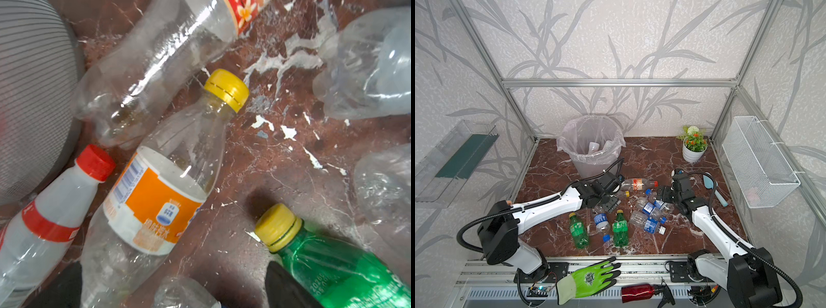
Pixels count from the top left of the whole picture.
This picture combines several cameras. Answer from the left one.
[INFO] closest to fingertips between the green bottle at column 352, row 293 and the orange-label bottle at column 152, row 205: The orange-label bottle.
